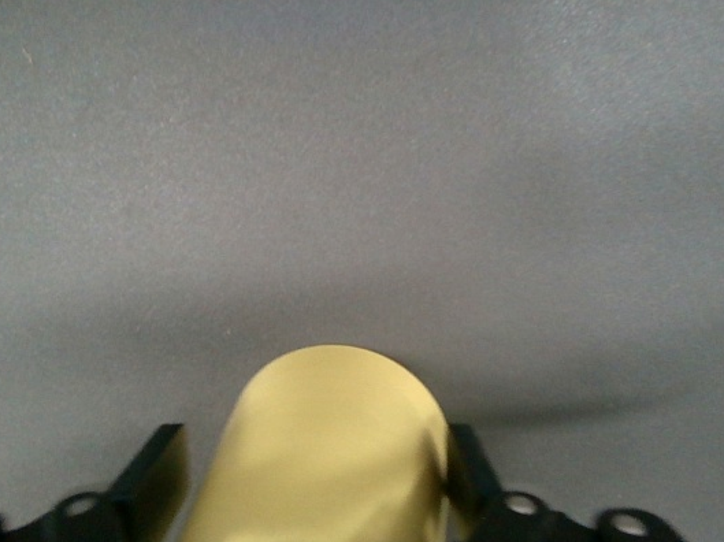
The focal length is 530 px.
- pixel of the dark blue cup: Not in frame
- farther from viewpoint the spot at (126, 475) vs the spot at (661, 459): spot at (661, 459)
